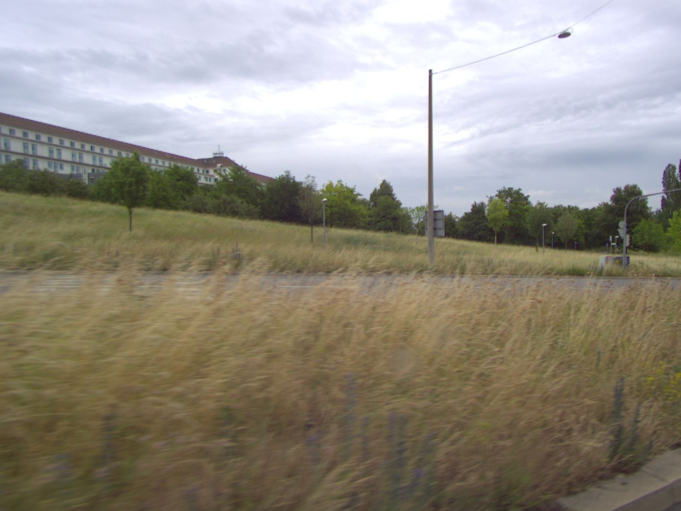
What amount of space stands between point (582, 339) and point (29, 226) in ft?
103

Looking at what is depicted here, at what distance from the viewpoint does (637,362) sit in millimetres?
4549

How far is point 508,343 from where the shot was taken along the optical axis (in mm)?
4585

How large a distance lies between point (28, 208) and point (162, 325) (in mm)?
37278

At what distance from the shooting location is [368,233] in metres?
45.9

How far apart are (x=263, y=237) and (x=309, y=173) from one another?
21.2 ft

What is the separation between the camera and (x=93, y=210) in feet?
123

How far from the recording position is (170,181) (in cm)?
7772

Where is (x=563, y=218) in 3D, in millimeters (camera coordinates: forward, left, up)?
(67245, -33953, 5344)

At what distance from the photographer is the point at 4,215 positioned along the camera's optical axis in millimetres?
30278

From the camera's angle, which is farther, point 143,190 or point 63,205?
point 63,205

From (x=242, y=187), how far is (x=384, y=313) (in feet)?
255

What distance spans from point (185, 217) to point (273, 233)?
10.3m

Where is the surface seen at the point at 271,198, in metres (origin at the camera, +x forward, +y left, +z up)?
(78.95, 11.86, 9.47)

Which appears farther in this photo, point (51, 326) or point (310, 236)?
point (310, 236)

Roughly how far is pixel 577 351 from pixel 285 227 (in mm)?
41781

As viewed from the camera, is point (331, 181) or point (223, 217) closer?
point (223, 217)

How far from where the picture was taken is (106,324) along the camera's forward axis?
367 cm

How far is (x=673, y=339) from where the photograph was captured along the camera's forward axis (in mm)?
4802

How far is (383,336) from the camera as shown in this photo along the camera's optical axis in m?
4.45

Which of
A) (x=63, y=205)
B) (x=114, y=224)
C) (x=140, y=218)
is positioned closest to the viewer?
(x=114, y=224)

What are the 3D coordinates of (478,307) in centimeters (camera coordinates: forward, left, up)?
(531, -165, -60)

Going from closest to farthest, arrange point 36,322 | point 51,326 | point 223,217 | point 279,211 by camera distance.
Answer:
point 36,322, point 51,326, point 223,217, point 279,211
